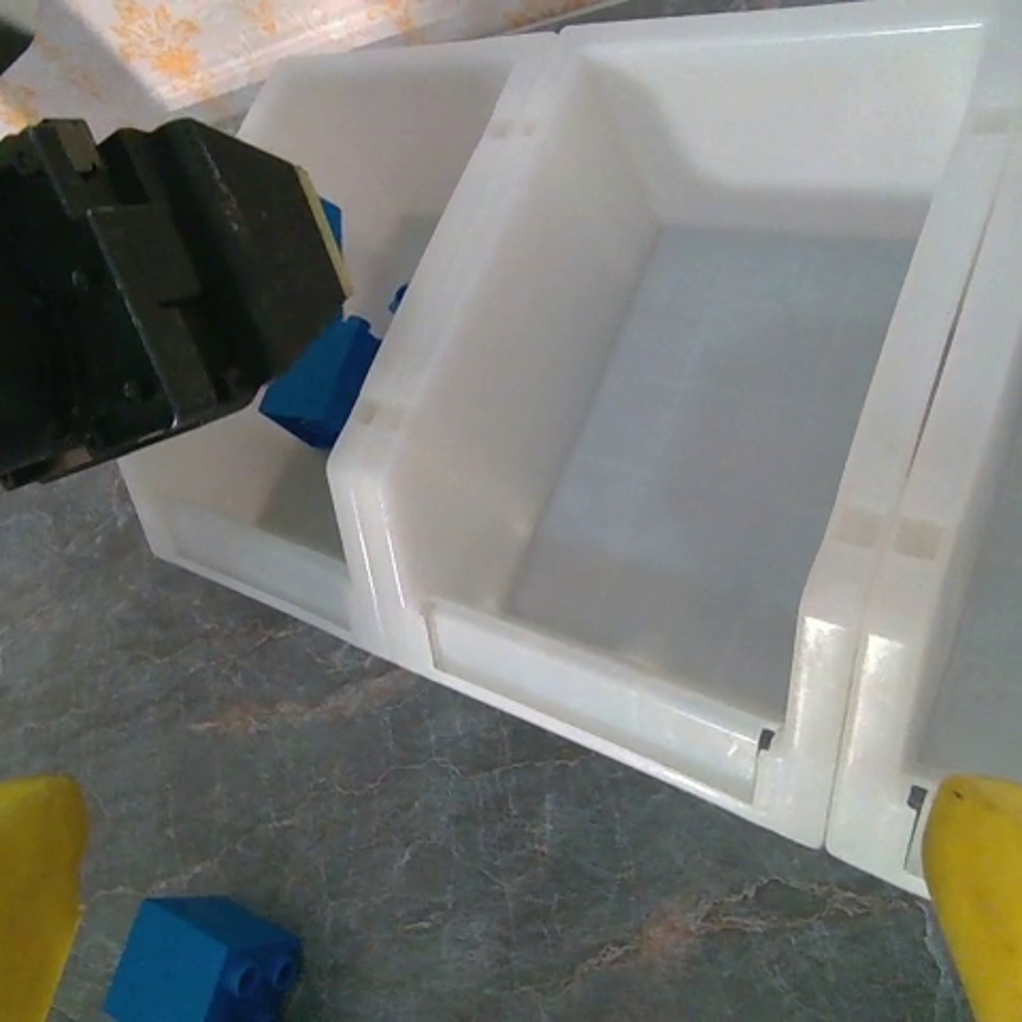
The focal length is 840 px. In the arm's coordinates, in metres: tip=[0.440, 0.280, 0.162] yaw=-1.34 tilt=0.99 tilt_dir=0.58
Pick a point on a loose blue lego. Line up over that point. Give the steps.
Loose blue lego: at (203, 961)
Spot straight below the gripper: (770, 863)
Gap right in the picture ≈ -0.152 m
Gap up in the picture ≈ -0.023 m
Picture right, in the arm's axes = (cos(yaw), sin(yaw)) = (cos(-1.34), sin(-1.34)) = (0.229, -0.973)
Picture up, in the arm's axes = (-sin(yaw), cos(yaw)) = (0.973, 0.229)
Move = gap right · picture right + gap up · picture up = -0.152 · (0.229, -0.973) + (-0.023) · (0.973, 0.229) = (-0.057, 0.143) m
New position = tip + move = (0.440, 0.280) + (-0.057, 0.143) = (0.383, 0.423) m
Length of the move = √((-0.057)² + 0.143²) = 0.154 m
Lined up before moving (within 0.02 m)? 0.154 ≥ 0.02, so no
